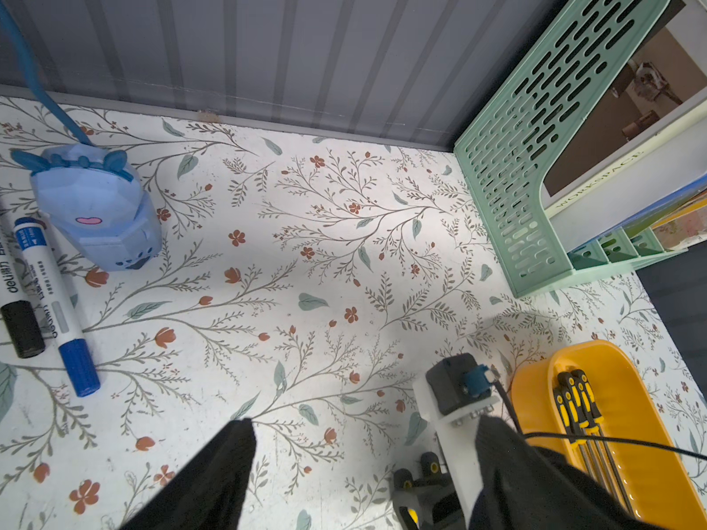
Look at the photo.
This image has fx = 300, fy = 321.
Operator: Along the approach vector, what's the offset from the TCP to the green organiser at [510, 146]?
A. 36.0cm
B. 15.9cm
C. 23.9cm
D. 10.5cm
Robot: A.
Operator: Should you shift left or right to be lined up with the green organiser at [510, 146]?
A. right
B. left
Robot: A.
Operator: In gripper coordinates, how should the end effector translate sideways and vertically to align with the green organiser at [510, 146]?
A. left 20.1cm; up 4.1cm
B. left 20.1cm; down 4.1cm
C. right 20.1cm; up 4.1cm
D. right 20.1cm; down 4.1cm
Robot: C.
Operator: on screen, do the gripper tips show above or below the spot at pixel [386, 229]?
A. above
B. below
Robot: B.
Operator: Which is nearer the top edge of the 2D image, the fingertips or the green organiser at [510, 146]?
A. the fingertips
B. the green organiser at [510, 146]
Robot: B.
